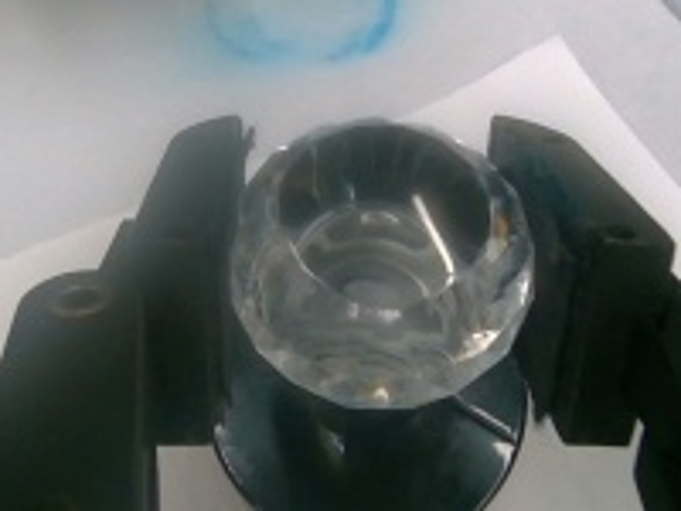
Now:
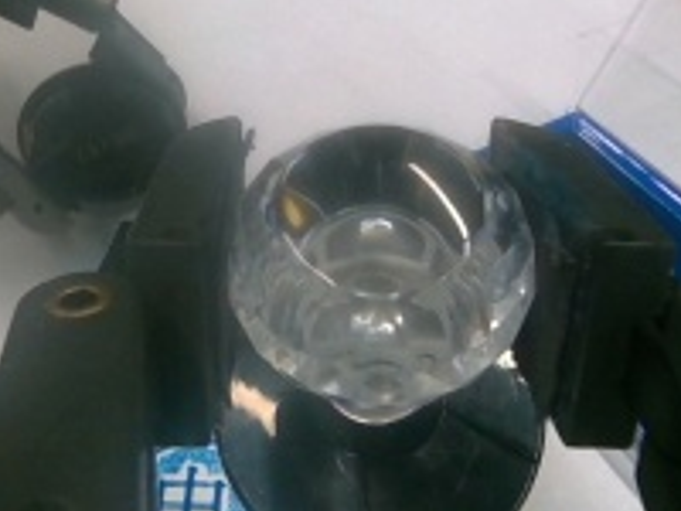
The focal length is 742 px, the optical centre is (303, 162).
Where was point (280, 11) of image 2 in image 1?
out of view
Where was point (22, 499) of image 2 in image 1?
on the gripper
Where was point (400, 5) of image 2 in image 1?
out of view
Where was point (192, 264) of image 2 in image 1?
on the gripper
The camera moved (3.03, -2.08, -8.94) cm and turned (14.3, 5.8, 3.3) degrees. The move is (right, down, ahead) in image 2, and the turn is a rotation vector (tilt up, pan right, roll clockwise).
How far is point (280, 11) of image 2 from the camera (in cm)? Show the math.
Match in image 1: out of view, so can't triangulate
Estimated depth ≈ 39.6 cm
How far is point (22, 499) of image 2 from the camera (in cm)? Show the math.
Match in image 1: it moves with the camera, so can't triangulate
Estimated depth ≈ 4.9 cm
